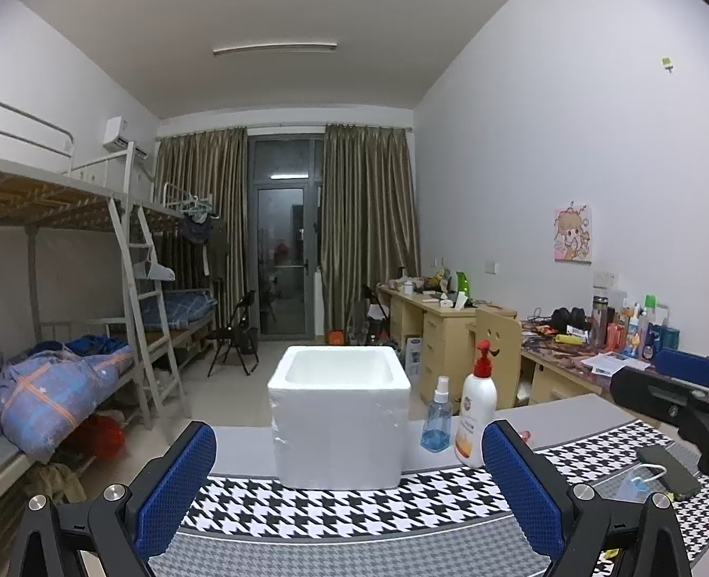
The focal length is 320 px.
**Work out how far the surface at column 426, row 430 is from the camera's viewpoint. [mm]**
Around 490 millimeters.

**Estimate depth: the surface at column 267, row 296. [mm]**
Its depth is about 3981 millimeters.

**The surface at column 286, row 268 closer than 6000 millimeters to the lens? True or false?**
true

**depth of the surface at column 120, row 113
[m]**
It's about 2.453 meters away.

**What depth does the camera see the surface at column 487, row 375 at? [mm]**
Estimated at 426 millimeters.

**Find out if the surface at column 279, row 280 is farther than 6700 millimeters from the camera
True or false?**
false

